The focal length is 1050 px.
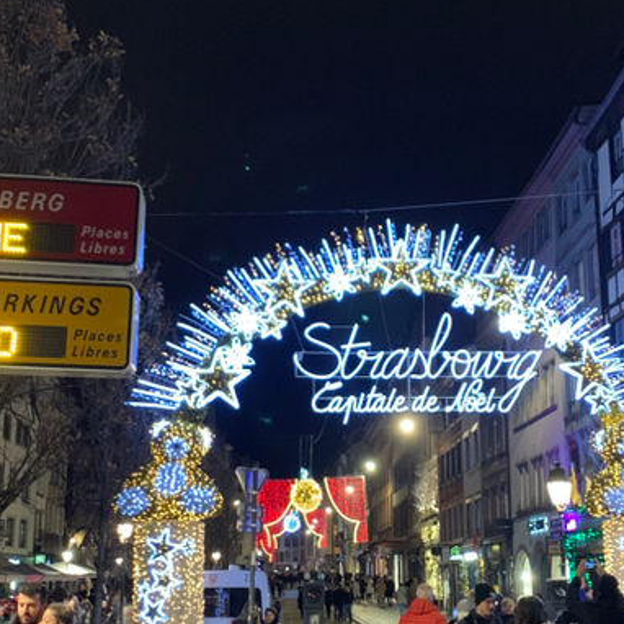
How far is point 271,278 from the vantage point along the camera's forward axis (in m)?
18.3

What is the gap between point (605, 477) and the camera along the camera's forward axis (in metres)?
18.4

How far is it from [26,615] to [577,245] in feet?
91.4

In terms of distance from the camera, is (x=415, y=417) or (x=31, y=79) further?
(x=415, y=417)

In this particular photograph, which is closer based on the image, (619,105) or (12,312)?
(12,312)

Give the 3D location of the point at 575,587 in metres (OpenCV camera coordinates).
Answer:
(3.32, 3.47, 12.96)

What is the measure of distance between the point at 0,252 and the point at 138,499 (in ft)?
35.0

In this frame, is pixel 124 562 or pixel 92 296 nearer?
pixel 92 296

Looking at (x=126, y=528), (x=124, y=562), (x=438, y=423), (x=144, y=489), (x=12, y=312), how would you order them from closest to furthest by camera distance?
(x=12, y=312)
(x=144, y=489)
(x=126, y=528)
(x=124, y=562)
(x=438, y=423)

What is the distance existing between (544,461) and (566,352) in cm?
1759

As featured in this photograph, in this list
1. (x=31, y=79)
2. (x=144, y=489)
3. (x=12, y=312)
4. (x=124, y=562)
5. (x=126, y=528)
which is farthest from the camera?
(x=124, y=562)

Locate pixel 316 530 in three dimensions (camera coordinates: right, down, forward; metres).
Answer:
(0.17, 9.36, 44.95)

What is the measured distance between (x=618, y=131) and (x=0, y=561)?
19730mm

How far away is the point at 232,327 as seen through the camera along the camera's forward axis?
719 inches

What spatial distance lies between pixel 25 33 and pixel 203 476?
789 centimetres

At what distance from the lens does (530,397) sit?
1511 inches

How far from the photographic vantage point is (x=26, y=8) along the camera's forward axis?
13.7m

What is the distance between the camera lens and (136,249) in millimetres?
7546

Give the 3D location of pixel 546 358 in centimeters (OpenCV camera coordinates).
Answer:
(808, 160, 3589)

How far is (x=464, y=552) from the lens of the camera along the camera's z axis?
4917 cm

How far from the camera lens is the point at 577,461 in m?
31.6

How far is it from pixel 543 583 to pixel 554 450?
5193 millimetres

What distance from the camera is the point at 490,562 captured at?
146 ft
